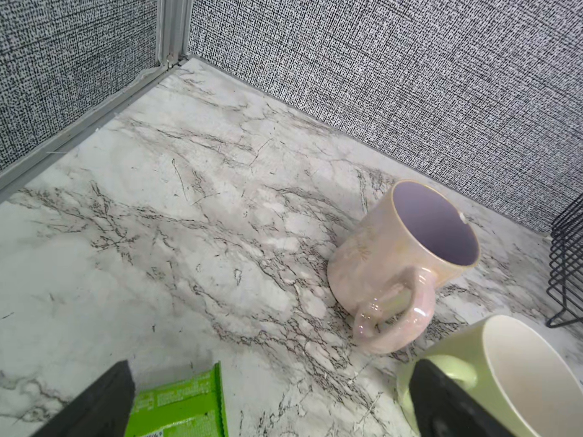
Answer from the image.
Operator: Work out whether the green snack packet @ (179, 412) or the spot at (432, 1) is the more distant one.
Robot: spot at (432, 1)
Operator: Estimate the camera's range to the spot at (94, 357). [inches]
Robot: 7.4
Operator: What distance is the spot at (34, 383) from the camera at? [inches]
Robot: 6.6
